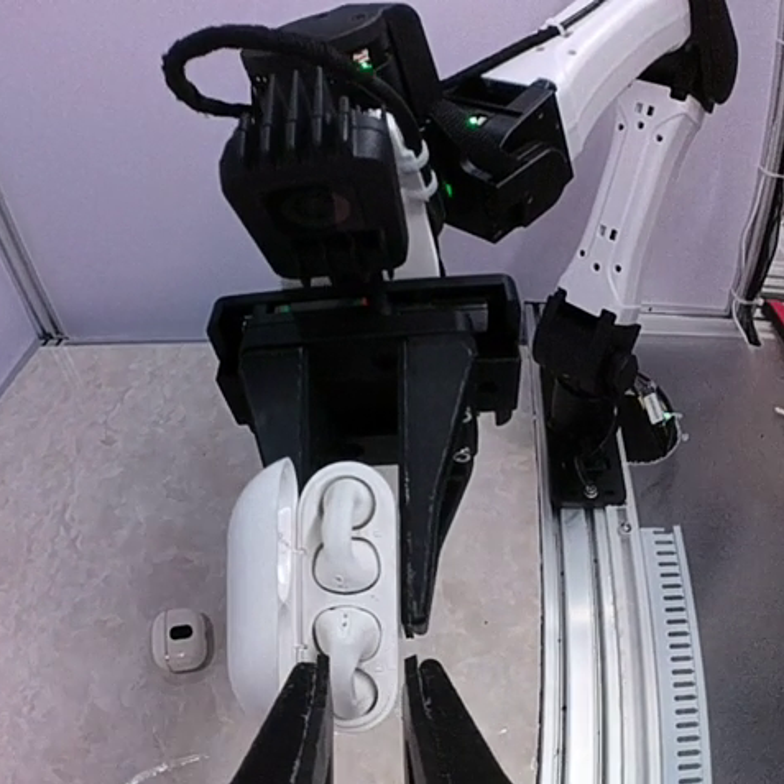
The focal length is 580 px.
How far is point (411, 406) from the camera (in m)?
0.156
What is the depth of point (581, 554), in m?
0.450
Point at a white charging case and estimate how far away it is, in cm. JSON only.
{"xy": [275, 604], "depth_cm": 11.4}
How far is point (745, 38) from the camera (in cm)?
43.1
